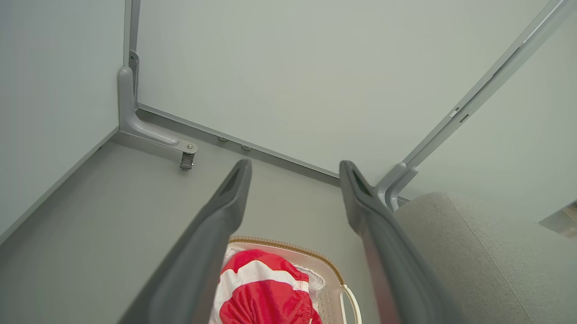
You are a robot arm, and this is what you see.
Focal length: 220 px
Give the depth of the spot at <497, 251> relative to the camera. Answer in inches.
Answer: The depth is 19 inches.
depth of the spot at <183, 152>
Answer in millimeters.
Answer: 696 millimeters from the camera.
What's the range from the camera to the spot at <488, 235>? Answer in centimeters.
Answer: Estimated at 50 centimeters.
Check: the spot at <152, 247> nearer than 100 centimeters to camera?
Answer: Yes.
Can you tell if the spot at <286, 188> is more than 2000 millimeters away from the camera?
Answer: No.
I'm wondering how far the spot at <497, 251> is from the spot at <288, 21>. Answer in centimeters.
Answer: About 77 centimeters apart.
